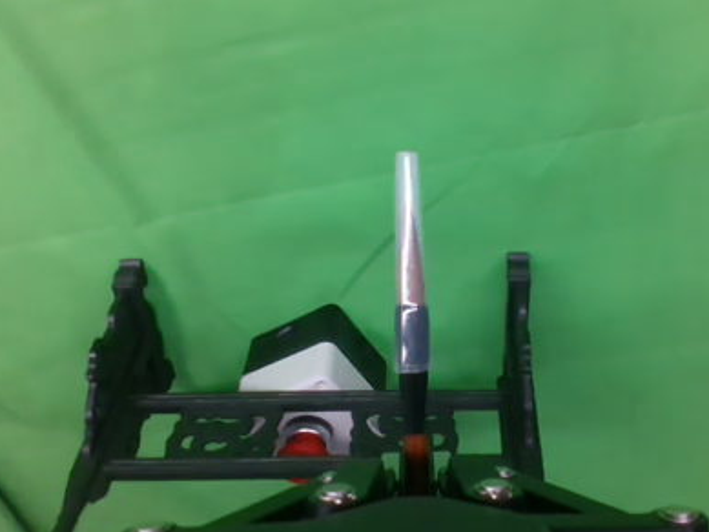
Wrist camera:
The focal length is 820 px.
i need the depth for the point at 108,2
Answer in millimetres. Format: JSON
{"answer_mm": 428}
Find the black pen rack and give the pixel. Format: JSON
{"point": [316, 403]}
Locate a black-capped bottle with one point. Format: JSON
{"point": null}
